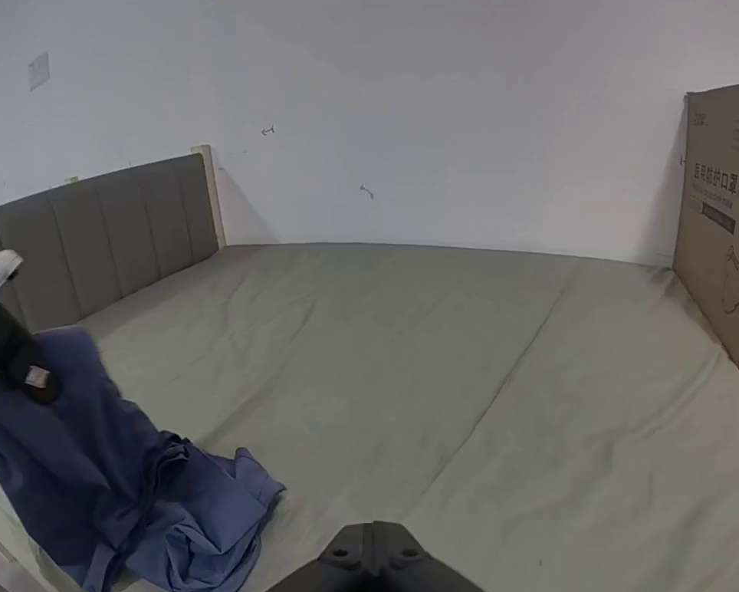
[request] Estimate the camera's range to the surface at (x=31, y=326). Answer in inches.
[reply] Around 34.1 inches.
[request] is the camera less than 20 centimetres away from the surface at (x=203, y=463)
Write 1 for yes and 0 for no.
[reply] 0
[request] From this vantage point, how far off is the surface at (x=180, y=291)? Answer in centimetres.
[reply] The camera is 110.5 centimetres from the surface at (x=180, y=291).
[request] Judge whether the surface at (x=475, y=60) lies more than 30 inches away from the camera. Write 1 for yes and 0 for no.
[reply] 1
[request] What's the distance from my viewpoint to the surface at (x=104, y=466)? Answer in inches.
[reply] Approximately 13.9 inches.
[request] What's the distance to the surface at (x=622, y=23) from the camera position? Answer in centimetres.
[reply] Depth: 89.8 centimetres.
